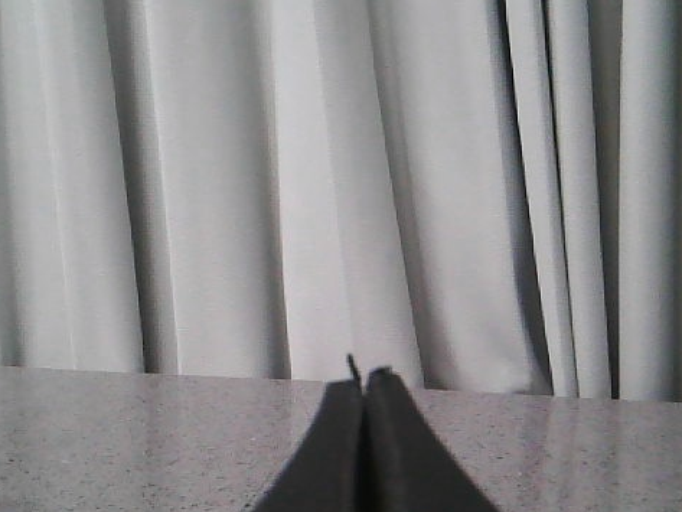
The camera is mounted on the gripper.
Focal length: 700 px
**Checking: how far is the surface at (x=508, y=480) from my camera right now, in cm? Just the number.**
45.6

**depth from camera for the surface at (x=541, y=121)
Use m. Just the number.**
0.593

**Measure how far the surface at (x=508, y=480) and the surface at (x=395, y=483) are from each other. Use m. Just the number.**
0.406

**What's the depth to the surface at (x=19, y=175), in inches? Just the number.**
31.2

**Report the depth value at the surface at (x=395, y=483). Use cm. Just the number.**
8.1

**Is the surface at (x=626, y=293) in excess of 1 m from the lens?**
no

